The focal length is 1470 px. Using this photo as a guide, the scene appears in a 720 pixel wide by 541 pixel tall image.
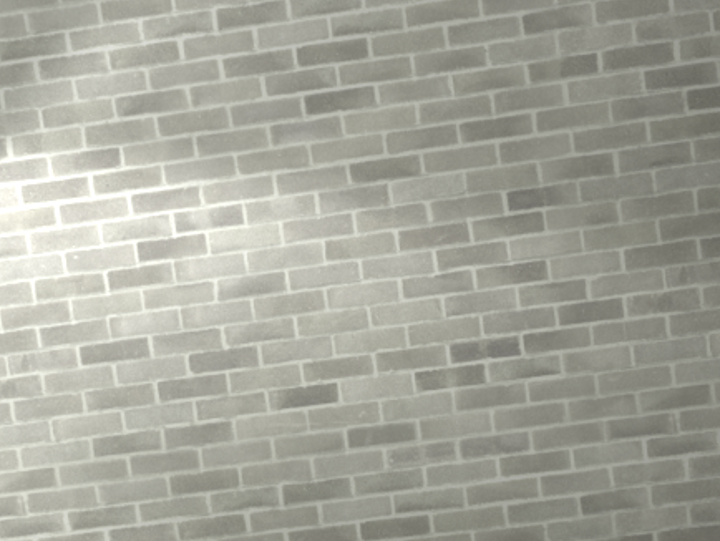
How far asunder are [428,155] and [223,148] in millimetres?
747

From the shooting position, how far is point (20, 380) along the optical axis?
542 cm

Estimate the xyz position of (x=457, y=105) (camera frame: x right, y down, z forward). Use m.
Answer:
(0.35, -0.59, 5.37)

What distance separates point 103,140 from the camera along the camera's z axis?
17.7 feet

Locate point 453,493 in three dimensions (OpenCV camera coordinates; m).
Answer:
(0.35, 0.82, 5.40)

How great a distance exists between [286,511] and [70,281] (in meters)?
1.17

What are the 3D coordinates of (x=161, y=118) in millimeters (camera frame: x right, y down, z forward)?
(-724, -551, 5397)

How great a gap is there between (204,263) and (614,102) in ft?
5.20

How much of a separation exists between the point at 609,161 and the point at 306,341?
1.27 meters

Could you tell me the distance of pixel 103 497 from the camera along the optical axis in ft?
17.8

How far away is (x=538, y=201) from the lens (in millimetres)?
5374

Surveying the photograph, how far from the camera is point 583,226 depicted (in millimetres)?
5376

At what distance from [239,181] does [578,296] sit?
1298mm

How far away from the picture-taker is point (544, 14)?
17.6 ft

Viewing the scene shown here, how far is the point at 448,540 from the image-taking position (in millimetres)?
5407

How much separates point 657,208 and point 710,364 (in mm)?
597

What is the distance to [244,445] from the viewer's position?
5.41 m

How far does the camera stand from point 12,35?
17.7 ft
